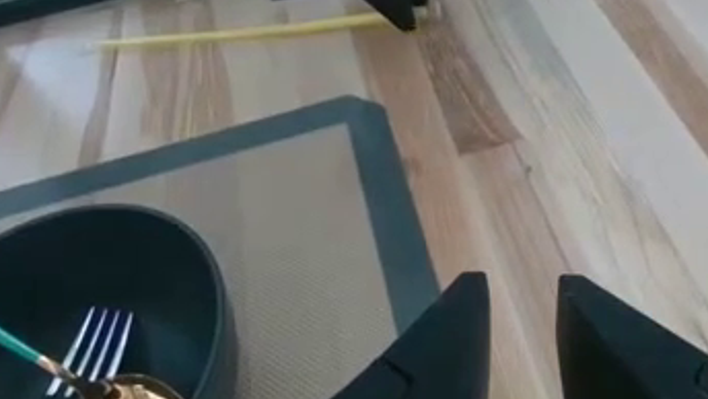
Operator: what depth is the fork at <99, 346> at
Answer in a sentence.
Robot: I'd say 33.0 cm.
Operator: Tell me how far into the scene the spot at <394, 256> sits, measured from the camera. Answer in a sentence.
Robot: It's roughly 35.4 cm from the lens.
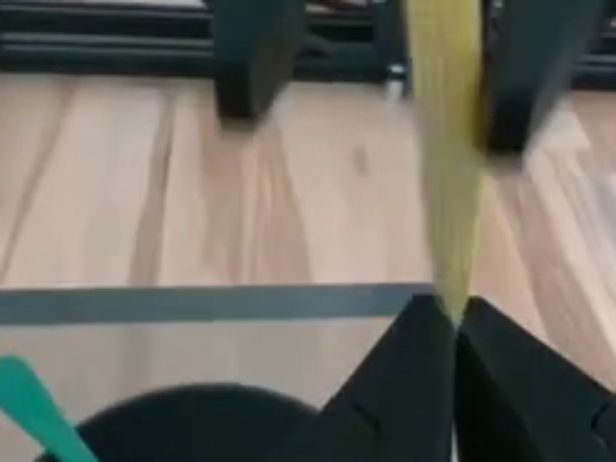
Operator: what depth is the spot at <507, 271> at
Answer in a sentence.
Robot: I'd say 49.2 cm.
Operator: Tell me how far into the scene the spot at <271, 363> sits, measured from the camera. Answer in a sentence.
Robot: It's roughly 43.3 cm from the lens.
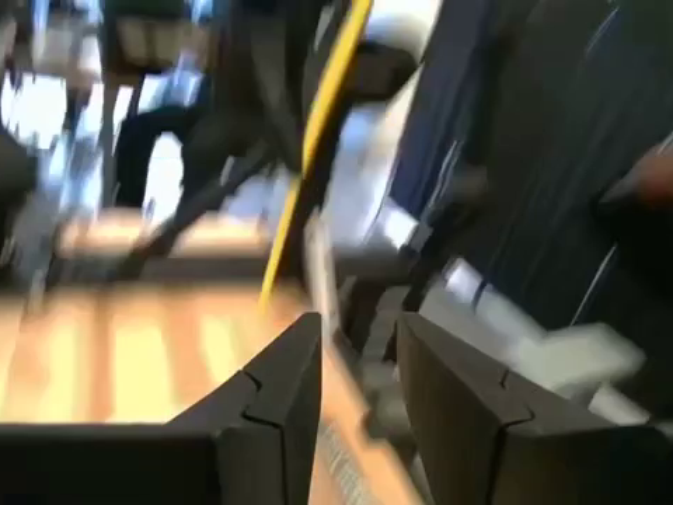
Operator: what depth is the spot at <344, 484> at
Answer in a sentence.
Robot: I'd say 38.5 cm.
Operator: Tell me how far into the scene the spot at <405, 155> sits, measured from the camera. Answer in a sentence.
Robot: It's roughly 312.1 cm from the lens.
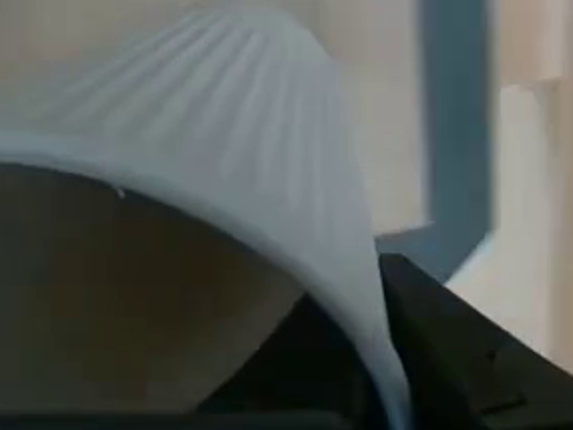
Operator: what depth is the spot at <509, 91> at
Answer in a sentence.
Robot: I'd say 22.6 cm.
Operator: Tell me how far into the scene the spot at <503, 278> sits, measured from the camera. Answer in a sentence.
Robot: It's roughly 25.3 cm from the lens.
